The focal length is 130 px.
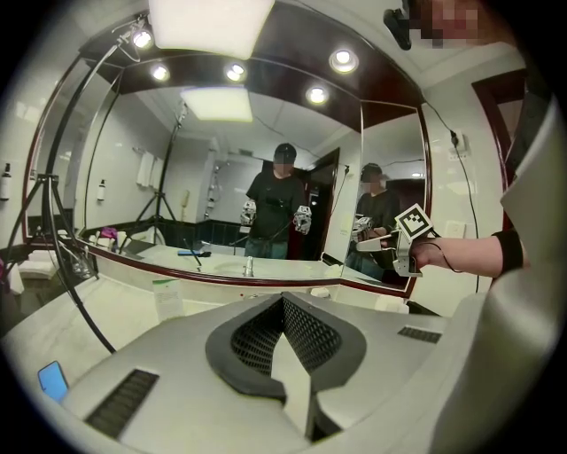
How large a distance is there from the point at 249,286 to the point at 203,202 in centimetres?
189.0

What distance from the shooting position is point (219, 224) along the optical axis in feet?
8.04

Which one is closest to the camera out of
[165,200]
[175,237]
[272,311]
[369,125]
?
[272,311]

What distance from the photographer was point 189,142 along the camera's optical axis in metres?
1.50

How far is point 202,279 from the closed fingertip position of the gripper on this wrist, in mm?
482

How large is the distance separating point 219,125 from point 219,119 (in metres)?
0.87

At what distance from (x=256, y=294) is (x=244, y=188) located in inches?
88.35

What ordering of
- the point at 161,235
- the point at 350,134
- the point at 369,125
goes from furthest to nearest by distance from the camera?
the point at 161,235
the point at 350,134
the point at 369,125

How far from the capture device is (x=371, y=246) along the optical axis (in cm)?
29.9

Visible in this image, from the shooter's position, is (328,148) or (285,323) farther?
(328,148)

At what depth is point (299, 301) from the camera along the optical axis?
0.09m

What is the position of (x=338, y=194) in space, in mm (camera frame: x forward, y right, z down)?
(1165, 540, -277)

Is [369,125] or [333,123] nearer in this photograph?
[369,125]

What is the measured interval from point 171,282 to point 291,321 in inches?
17.90

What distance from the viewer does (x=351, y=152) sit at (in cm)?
102.2

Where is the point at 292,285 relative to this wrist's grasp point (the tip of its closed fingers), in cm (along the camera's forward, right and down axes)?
(43.7, 4.5, 21.0)

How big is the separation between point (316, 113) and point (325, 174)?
0.64 meters

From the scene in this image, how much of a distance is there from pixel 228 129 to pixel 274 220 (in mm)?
1372

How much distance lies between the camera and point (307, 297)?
101 mm

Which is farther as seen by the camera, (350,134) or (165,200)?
(350,134)

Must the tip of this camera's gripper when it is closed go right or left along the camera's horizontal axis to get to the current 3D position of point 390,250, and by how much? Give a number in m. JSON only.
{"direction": "right", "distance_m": 0.250}

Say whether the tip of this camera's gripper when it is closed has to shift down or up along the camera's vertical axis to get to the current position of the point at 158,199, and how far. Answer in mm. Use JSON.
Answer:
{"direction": "up", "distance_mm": 205}

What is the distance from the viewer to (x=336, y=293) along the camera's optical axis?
2.032 ft

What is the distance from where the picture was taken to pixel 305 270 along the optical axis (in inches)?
39.38

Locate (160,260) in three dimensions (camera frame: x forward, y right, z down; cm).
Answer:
(68.1, -78.0, 23.4)

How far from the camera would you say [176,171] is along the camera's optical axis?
1.50 m

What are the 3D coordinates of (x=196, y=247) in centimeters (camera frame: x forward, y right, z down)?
(186.0, -131.1, 36.5)
